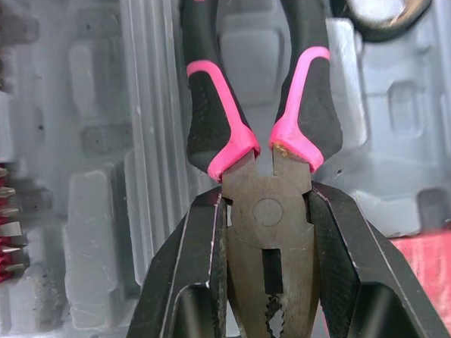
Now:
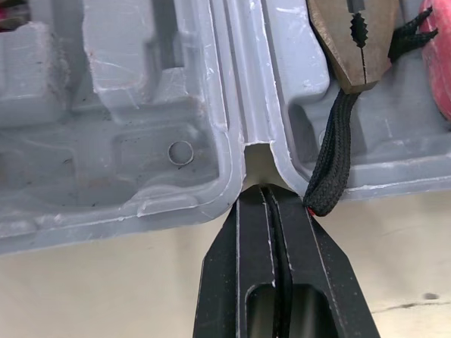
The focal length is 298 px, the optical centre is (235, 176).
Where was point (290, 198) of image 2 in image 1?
on the gripper
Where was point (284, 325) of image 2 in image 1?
on the gripper
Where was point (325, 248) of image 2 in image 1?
on the gripper
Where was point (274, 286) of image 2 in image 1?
on the gripper
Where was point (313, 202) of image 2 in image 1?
on the gripper
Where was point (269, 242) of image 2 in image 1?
on the gripper
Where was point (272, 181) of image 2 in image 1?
out of view
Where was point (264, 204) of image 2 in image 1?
on the gripper
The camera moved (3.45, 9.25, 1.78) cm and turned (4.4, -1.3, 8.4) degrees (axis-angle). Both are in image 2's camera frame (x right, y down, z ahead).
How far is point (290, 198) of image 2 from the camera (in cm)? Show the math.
Match in image 1: it moves with the camera, so can't triangulate
Depth by eye: about 8.1 cm
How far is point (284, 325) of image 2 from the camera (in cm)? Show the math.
Match in image 1: it moves with the camera, so can't triangulate
Depth by eye: about 6.2 cm
